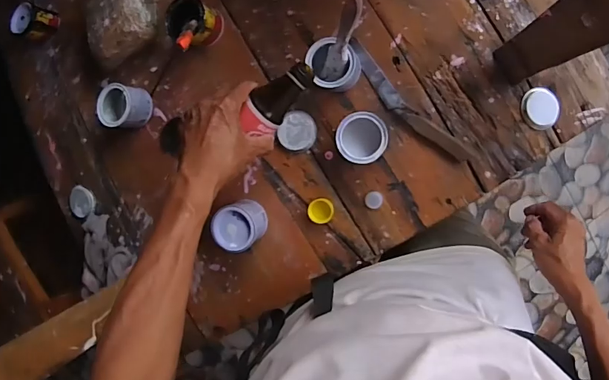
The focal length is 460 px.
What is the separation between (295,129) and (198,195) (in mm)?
204

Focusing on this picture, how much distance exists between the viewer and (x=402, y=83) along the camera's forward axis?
21.27 inches

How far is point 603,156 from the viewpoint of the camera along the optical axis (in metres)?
1.133

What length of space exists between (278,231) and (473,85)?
309 mm

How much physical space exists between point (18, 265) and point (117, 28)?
499 mm

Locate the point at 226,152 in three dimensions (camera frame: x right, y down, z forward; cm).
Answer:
(-7.4, -3.4, 42.5)

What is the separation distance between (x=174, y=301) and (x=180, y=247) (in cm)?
4.5

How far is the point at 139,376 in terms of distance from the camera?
30.5 cm

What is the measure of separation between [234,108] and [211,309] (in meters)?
0.317

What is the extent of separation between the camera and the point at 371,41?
542 millimetres

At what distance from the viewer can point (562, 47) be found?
317mm

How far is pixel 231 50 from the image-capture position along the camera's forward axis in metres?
0.580

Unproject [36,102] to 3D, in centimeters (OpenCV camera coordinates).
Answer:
(-45.3, -14.1, 65.9)

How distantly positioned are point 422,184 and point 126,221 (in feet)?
1.388

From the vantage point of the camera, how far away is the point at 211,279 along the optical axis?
623mm

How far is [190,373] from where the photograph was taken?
1.476m

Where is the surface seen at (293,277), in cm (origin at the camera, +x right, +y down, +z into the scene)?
(-1.5, 11.5, 59.2)

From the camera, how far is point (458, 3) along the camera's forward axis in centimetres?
51.3
